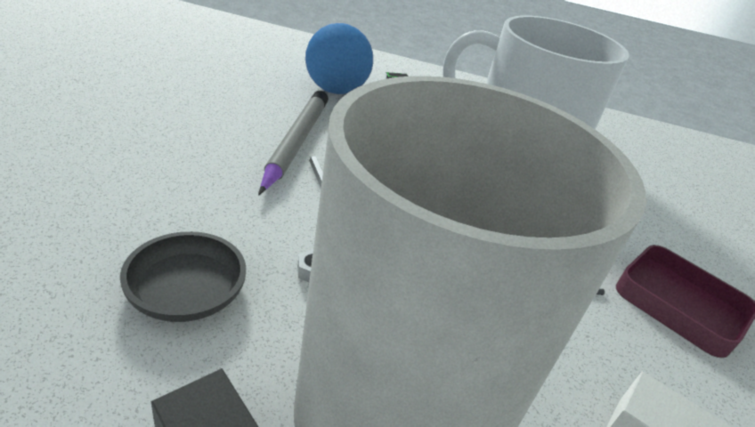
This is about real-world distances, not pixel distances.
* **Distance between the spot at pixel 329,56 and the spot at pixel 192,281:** 22.8 cm
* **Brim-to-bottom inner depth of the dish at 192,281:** 0.9 cm
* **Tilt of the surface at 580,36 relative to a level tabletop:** 90°
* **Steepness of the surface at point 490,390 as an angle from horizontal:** 90°
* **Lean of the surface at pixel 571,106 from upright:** 0°
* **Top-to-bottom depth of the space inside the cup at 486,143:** 12.6 cm
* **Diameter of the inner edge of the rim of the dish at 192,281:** 5.1 cm
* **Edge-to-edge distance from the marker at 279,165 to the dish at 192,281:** 4.9 cm
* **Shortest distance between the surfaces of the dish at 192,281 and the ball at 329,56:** 19.7 cm
